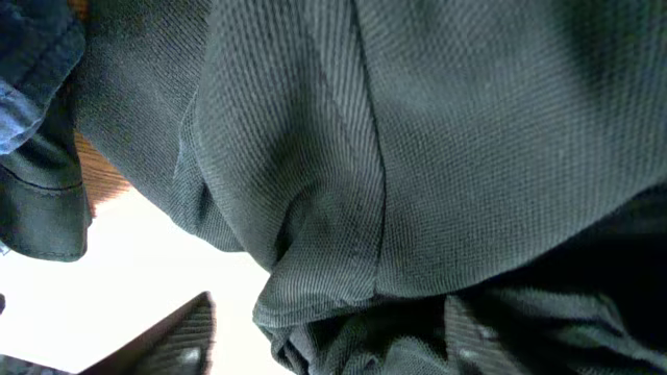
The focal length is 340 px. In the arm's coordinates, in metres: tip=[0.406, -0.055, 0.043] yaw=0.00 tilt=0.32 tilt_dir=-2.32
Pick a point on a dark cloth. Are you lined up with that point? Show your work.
Dark cloth: pixel (392, 144)
Where the gripper would land: (336, 285)
Gap right in the picture ≈ 0.010 m
Gap up in the picture ≈ 0.044 m
Picture right, in the arm's axes = (cos(yaw), sin(yaw)) = (cos(0.00), sin(0.00)) = (1.000, 0.000)
Picture up, in the arm's axes = (-sin(yaw), cos(yaw)) = (0.000, 1.000)
Move = gap right * picture right + gap up * picture up = 0.010 * (1.000, 0.000) + 0.044 * (0.000, 1.000) = (0.010, 0.044) m
Target = tip + move = (0.406, -0.055) + (0.010, 0.044) = (0.416, -0.011) m
Distance to move = sqrt(0.010^2 + 0.044^2) = 0.045 m
Lined up (within 0.02 m)? 0.045 >= 0.02, so no
